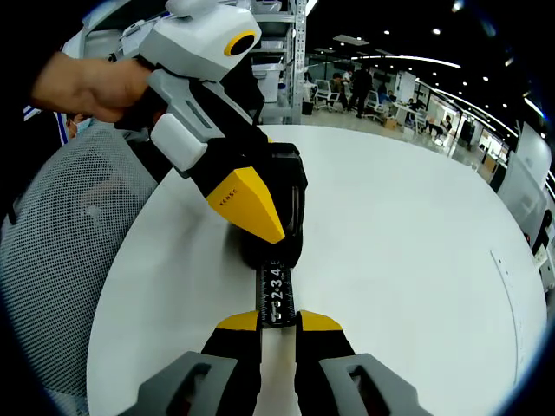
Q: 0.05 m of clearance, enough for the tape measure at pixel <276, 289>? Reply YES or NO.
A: YES.
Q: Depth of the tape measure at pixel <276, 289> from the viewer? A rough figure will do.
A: 0.12 m.
